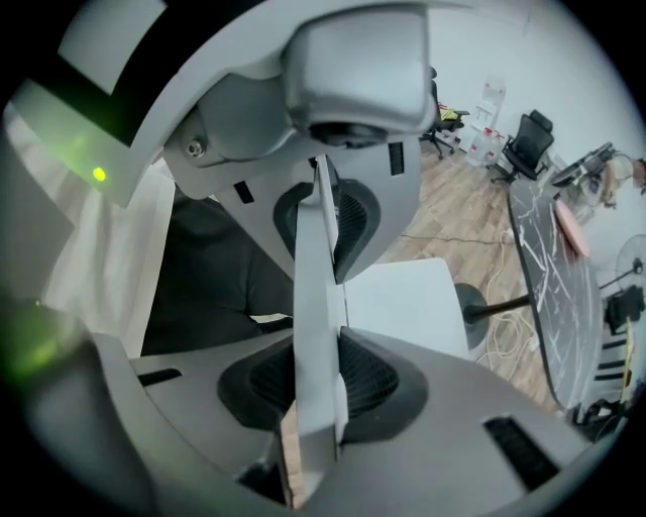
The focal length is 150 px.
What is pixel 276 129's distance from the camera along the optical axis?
0.281ft

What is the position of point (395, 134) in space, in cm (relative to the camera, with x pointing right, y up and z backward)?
(4.9, 8.6, -8.6)

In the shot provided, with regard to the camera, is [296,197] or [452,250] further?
[452,250]

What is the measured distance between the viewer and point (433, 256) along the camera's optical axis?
3.032ft

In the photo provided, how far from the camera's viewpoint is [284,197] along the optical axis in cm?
9.0

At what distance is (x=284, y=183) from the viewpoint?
0.284 ft

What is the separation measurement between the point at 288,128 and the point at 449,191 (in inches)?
68.49

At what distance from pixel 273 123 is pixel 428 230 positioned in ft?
4.072

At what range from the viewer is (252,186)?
0.086 m

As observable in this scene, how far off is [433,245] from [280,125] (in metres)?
1.190

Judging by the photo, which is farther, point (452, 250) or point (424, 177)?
point (424, 177)

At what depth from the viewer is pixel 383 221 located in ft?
0.323

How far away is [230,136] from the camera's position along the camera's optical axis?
0.085 meters

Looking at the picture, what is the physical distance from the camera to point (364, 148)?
86 millimetres

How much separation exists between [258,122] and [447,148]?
2.700 meters

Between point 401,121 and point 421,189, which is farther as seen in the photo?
point 421,189

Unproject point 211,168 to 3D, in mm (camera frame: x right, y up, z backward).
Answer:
(-82, 64, -86)

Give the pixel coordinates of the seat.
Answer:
(404, 293)
